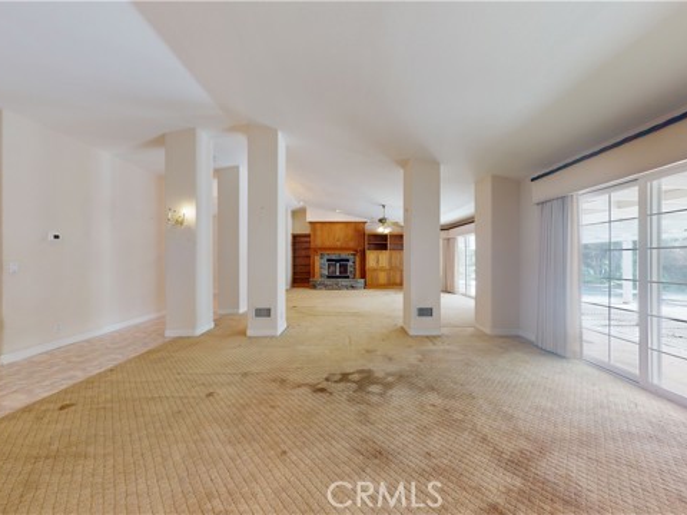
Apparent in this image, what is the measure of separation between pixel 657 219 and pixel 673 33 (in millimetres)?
1597

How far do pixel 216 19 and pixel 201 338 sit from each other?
388 cm

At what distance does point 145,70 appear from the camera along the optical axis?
324cm

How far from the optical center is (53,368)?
138 inches

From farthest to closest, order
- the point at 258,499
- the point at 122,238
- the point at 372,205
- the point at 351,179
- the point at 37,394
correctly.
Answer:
the point at 372,205 > the point at 351,179 > the point at 122,238 > the point at 37,394 > the point at 258,499

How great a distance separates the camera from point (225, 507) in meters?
1.49

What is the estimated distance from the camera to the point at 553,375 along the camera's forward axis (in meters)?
3.16

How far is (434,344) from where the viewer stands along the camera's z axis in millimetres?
4361

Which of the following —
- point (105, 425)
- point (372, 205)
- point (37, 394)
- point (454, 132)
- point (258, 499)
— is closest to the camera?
point (258, 499)

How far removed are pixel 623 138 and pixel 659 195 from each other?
620 mm

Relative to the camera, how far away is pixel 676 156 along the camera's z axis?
7.88ft

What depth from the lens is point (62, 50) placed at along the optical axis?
9.32 feet

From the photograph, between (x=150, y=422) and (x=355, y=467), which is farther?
(x=150, y=422)

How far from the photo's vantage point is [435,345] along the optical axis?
4.29 metres

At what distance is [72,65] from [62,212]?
2.27 meters

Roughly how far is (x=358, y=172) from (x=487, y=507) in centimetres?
565

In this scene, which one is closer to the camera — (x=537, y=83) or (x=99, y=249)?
(x=537, y=83)

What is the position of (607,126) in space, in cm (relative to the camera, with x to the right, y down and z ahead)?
(241, -120, 289)

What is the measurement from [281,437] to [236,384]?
1.07 metres

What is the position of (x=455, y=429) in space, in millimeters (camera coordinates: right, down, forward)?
(759, 1162, 2146)

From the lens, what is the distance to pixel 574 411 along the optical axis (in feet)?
7.92

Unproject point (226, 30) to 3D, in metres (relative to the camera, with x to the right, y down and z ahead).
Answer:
(-0.96, -1.88, 2.66)

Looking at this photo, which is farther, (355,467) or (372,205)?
(372,205)
